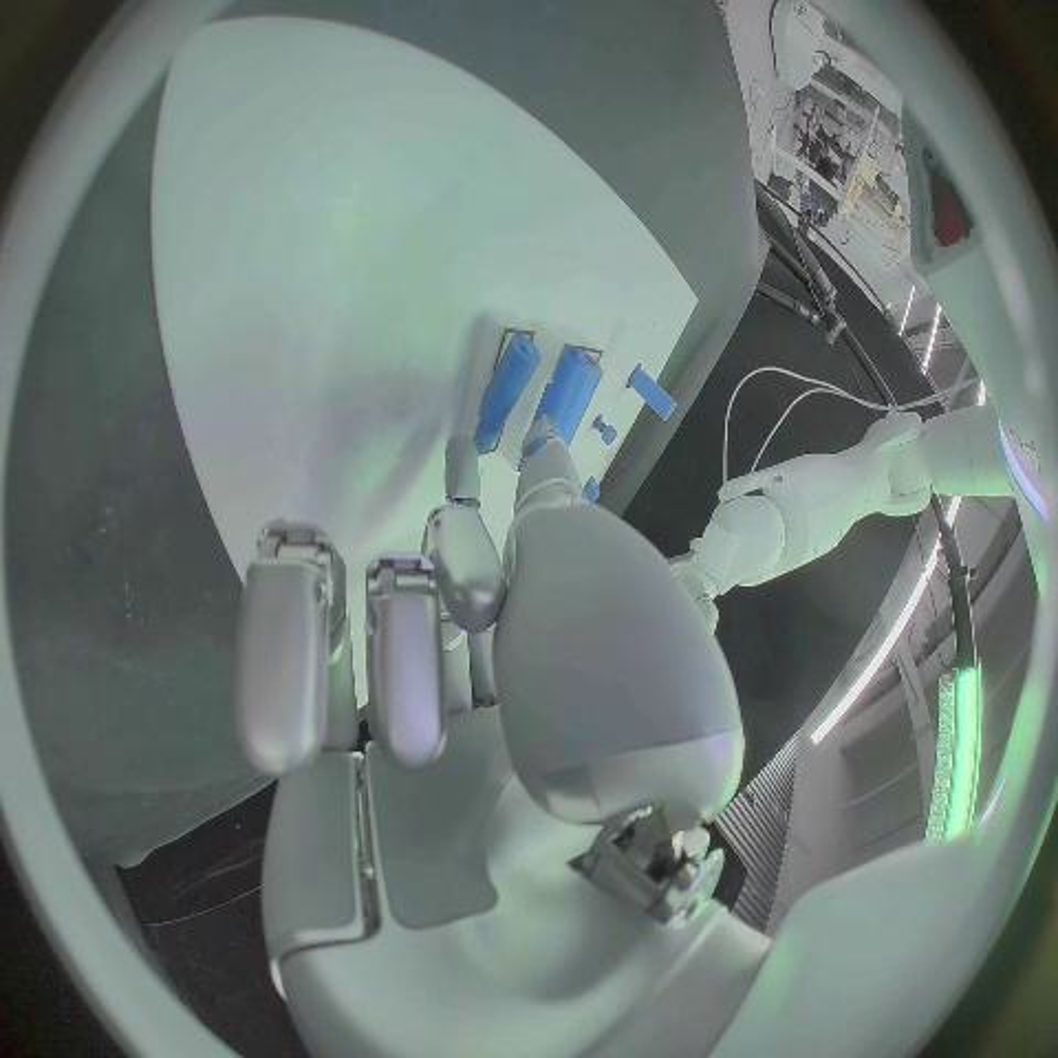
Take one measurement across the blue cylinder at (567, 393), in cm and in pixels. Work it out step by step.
Actual size ≈ 2.1 cm
Endpoints: (549, 385), (587, 403)
Apparent size = sqrt((587 - 549)^2 + (403 - 385)^2) = 42 px
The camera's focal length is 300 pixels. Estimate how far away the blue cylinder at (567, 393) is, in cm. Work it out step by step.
Distance = focal length * actual size / apparent size = 300 * 2.1 / 42 = 15.0 cm
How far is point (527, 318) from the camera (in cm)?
12.7
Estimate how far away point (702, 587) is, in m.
0.321
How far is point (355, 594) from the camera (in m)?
0.163
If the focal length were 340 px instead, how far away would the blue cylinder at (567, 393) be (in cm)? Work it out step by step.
Distance = focal length * actual size / apparent size = 340 * 2.1 / 42 = 17.0 cm
